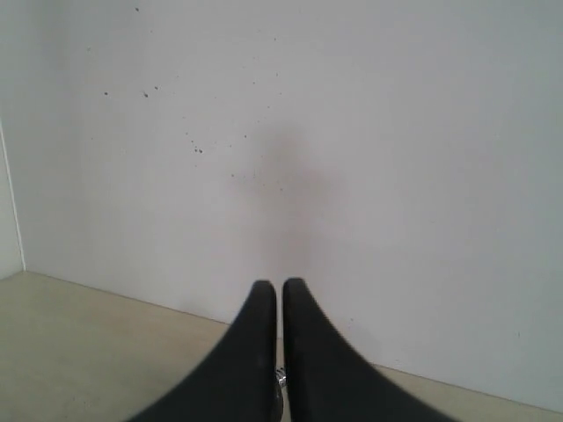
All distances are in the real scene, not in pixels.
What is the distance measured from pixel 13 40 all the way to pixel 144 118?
372 mm

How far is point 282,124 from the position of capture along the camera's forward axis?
0.66 meters

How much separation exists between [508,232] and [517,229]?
0.01 metres

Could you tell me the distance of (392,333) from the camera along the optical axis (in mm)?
656

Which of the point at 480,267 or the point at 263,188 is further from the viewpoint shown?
the point at 263,188

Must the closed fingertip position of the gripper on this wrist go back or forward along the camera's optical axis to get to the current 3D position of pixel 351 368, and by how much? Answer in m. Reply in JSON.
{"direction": "back", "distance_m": 0.047}

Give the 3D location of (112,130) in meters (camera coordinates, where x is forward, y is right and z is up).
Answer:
(0.829, -0.320, 0.118)

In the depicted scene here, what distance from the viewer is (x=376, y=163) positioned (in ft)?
2.00

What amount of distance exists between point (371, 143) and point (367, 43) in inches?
5.26

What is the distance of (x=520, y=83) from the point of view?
510mm

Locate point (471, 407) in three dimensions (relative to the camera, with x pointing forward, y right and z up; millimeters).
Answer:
(593, 258, -291)

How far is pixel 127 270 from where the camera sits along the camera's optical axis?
2.941 feet

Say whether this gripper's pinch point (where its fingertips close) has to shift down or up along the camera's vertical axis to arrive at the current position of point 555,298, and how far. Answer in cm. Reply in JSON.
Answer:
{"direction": "down", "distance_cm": 9.8}

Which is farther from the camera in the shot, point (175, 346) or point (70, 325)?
point (70, 325)

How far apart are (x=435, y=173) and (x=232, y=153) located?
0.32m

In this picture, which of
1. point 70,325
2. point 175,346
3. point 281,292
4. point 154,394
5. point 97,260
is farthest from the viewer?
point 97,260

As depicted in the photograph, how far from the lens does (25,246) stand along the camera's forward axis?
1041mm

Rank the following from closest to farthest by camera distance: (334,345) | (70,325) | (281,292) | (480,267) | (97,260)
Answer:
(334,345) < (281,292) < (480,267) < (70,325) < (97,260)

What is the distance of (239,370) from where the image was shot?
0.241 feet

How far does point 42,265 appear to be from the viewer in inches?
40.43

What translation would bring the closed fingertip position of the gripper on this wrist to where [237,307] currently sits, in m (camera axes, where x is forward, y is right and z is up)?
(0.663, -0.078, -0.173)

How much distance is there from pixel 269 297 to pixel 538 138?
0.52 m

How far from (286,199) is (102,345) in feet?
1.34

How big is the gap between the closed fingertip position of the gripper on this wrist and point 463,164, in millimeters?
501

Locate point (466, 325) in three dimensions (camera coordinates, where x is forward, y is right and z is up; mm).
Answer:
(603, 257, -184)

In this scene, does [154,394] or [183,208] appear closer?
[154,394]

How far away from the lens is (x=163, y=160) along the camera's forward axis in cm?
78.8
